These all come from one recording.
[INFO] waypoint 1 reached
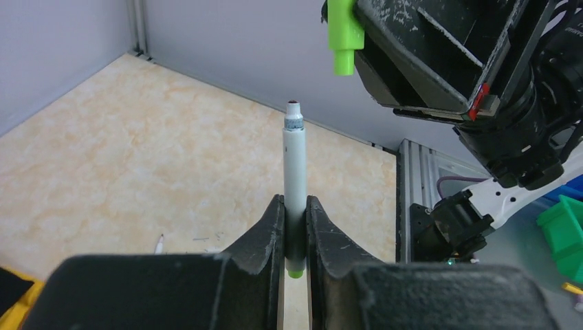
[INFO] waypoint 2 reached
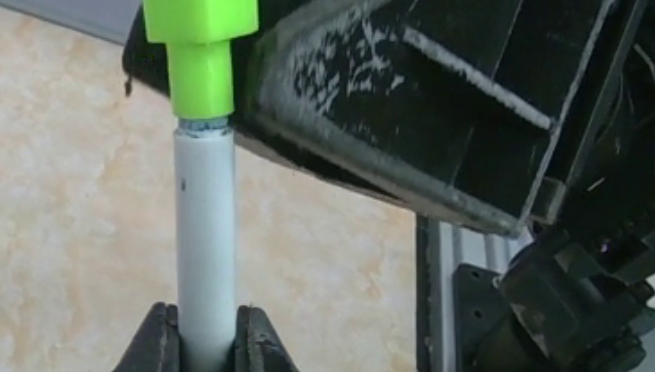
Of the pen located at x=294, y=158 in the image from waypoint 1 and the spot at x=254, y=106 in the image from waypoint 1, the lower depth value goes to the pen located at x=294, y=158 in the image from waypoint 1.
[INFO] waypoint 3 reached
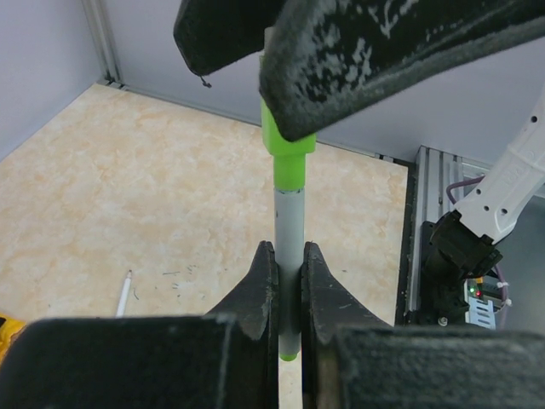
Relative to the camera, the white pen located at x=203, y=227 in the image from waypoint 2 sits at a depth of 11.4 centimetres.
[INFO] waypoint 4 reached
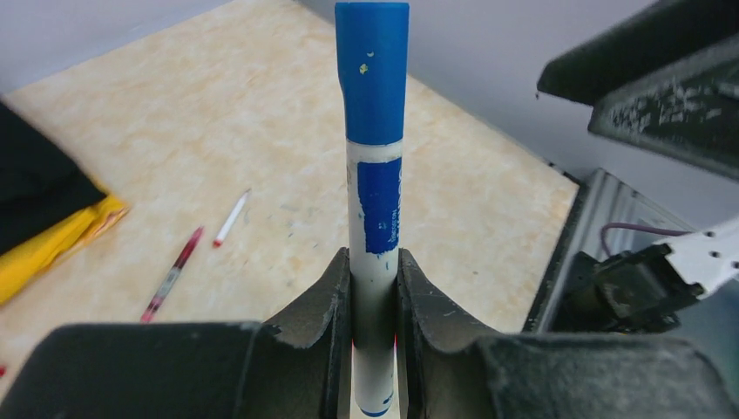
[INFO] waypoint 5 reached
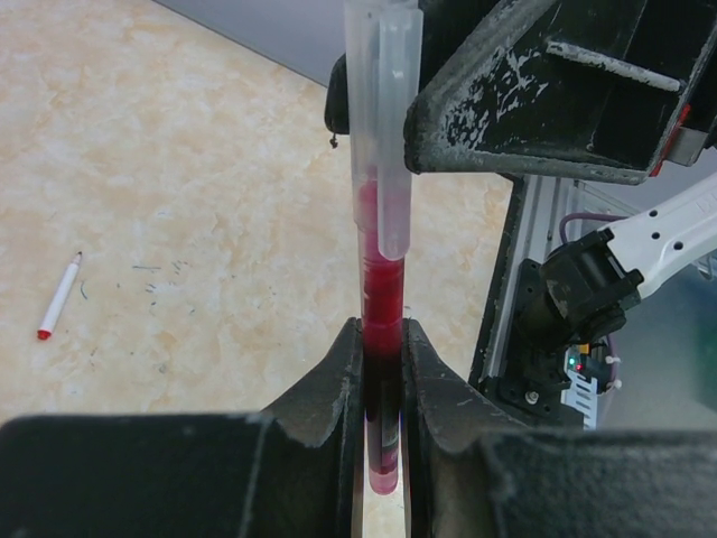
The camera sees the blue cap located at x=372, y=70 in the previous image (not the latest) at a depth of 8.3 centimetres.
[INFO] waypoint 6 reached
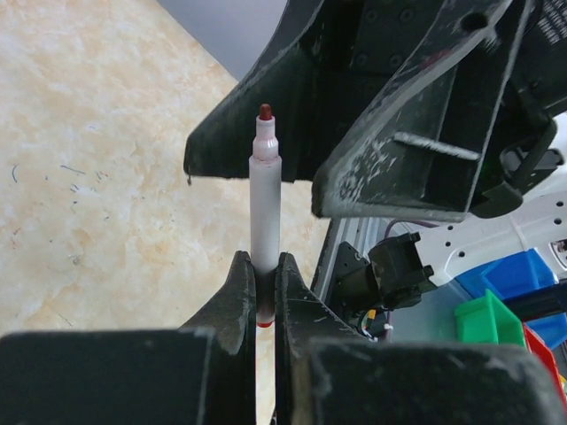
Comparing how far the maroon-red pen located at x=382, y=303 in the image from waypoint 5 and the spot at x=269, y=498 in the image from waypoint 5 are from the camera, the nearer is the spot at x=269, y=498 in the image from waypoint 5.
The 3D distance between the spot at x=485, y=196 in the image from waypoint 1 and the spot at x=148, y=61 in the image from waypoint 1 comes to 78.5 centimetres.
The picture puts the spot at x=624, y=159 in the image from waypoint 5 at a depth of 11.6 centimetres.
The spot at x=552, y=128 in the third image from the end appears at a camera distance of 69.3 centimetres.
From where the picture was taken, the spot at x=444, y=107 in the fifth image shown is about 7.5 centimetres away.
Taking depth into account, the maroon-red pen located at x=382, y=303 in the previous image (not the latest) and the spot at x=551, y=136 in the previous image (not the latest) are 5.2 centimetres apart.
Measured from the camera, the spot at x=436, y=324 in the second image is 59.7 centimetres away.
